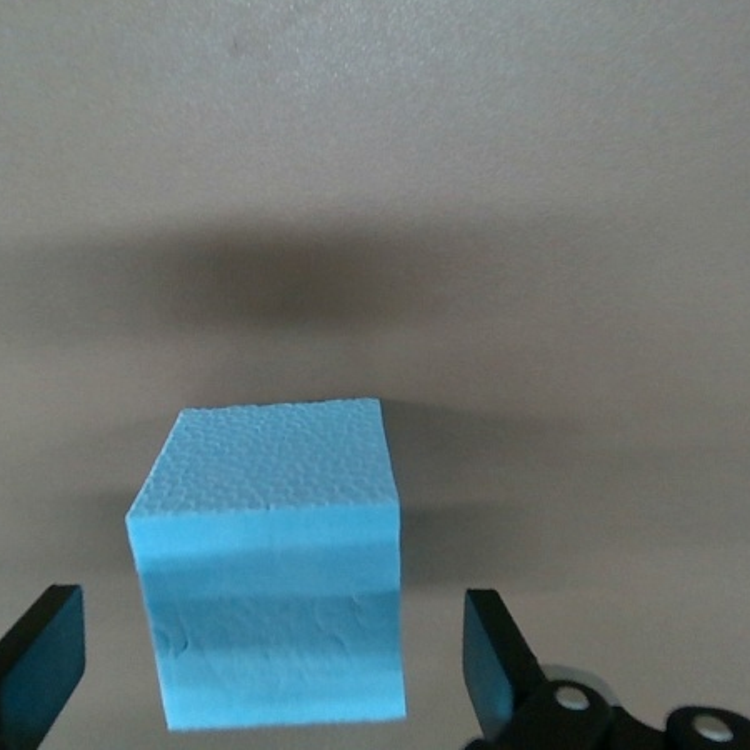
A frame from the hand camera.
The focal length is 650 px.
Q1. how should u move the fingers to reach the blue block seen at column 265, row 515 (side, height, depth)
Report lengths in cm. Number only. Use signs: + is right and down and forward.
A1. (+0.0, -3.2, -2.7)

